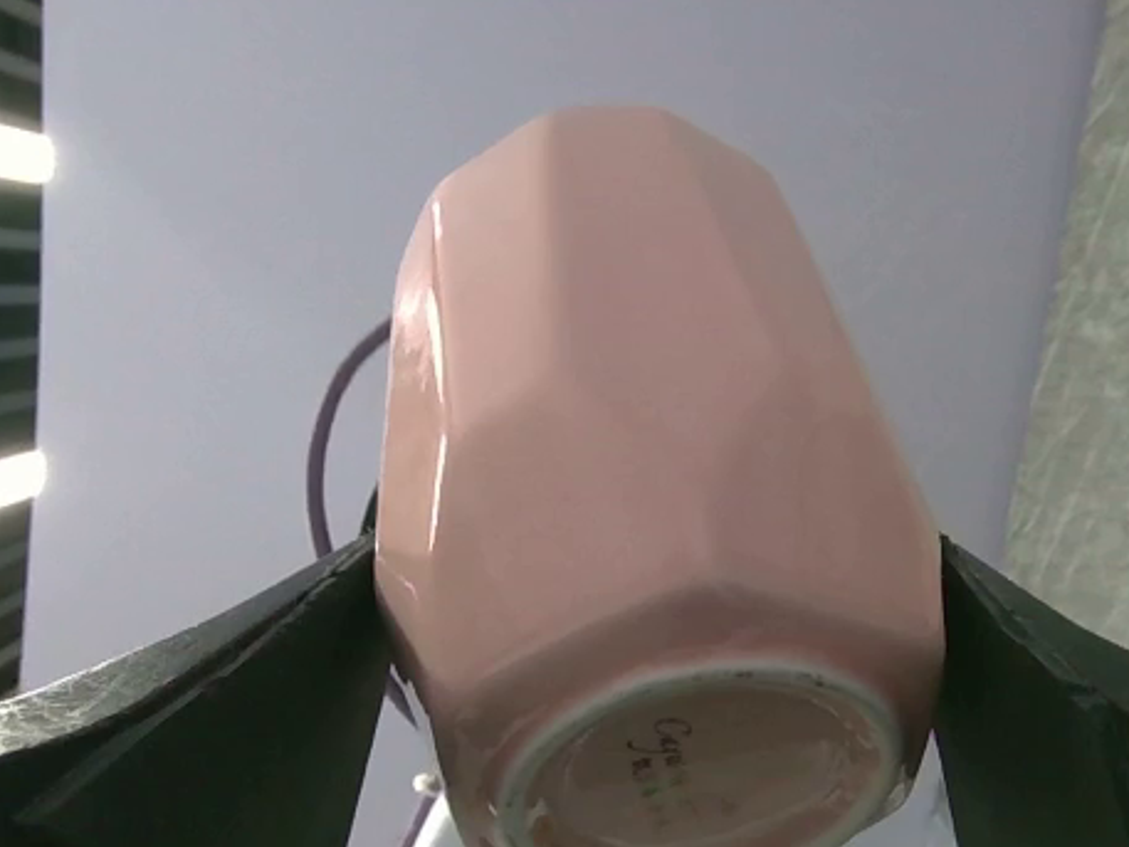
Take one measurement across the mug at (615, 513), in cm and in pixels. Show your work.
Real size ≈ 6.9 cm
Edges: (379, 598), (883, 417)
Size in the image = √((883 - 379)² + (598 - 417)²) = 536 px
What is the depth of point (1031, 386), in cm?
86.6
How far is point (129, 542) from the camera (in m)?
0.85
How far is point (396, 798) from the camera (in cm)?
90.1
